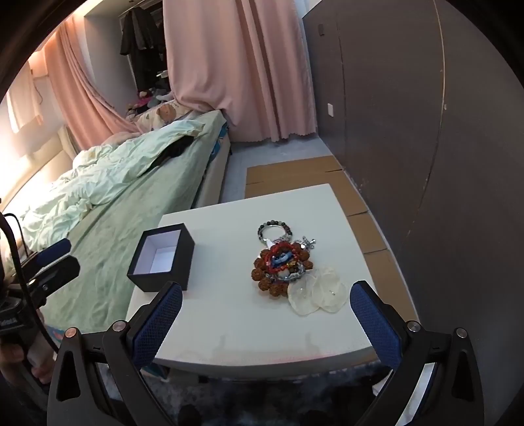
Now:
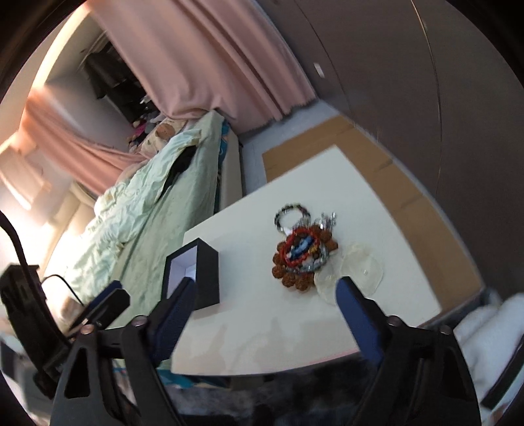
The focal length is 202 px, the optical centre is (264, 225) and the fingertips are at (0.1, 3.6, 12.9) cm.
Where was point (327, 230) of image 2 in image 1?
[306, 251]
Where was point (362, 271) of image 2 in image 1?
[330, 291]
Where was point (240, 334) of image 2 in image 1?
[203, 325]
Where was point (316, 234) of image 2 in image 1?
[297, 251]
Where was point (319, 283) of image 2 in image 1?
[291, 293]
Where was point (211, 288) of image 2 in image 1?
[182, 274]
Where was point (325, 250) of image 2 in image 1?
[302, 267]
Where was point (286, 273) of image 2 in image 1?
[264, 278]
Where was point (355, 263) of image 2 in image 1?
[327, 284]
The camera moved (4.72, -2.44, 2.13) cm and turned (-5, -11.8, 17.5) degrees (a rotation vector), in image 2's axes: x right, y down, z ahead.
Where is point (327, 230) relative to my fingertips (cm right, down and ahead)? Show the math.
In image 1: (306, 251)
Lens distortion: small
Corrected for the turn = (306, 251) rotated by (5, 11.8, -17.5) degrees = (355, 213)
Shift in x = 355 - 327 = 28 px
Pixels from centre = 355 - 264 = 91 px
Depth = (focal length * move right - pixels from centre * move ahead) / shift = (202 * 4.72 - 91 * 2.13) / 28 = (953.44 - 193.83) / 28 = 759.61 / 28 = 27.1 cm
Right of the camera ≈ 8.7 cm
Down from the camera ≈ 0.7 cm
Offset = (right, down, depth) - fingertips = (8.7, 0.7, 27.1) - (0.1, 3.6, 12.9) = (8.6, -2.9, 14.2) cm
If I closed now, would that point be between the fingertips? no
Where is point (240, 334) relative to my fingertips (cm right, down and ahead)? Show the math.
In image 1: (203, 325)
Lens distortion: large, but it has little effect on this depth
Corrected for the turn = (203, 325) rotated by (5, 11.8, -17.5) degrees = (275, 309)
Shift in x = 275 - 240 = 35 px
Pixels from centre = 275 - 264 = 11 px
Depth = (focal length * move right - pixels from centre * move ahead) / shift = (202 * 4.72 - 11 * 2.13) / 35 = (953.44 - 23.43) / 35 = 930.01 / 35 = 26.6 cm
Right of the camera ≈ -3.6 cm
Down from the camera ≈ 16.1 cm
Offset = (right, down, depth) - fingertips = (-3.6, 16.1, 26.6) - (0.1, 3.6, 12.9) = (-3.7, 12.5, 13.7) cm
If I closed now, would that point be between the fingertips? no
